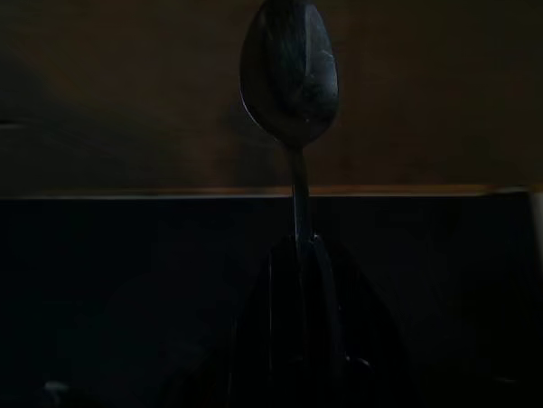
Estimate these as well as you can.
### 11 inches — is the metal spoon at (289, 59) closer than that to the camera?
Yes

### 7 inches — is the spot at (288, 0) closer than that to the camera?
Yes

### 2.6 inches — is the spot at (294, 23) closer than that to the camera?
No

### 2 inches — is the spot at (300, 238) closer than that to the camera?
No

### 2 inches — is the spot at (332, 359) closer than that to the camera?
No

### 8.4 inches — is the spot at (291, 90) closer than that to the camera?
Yes

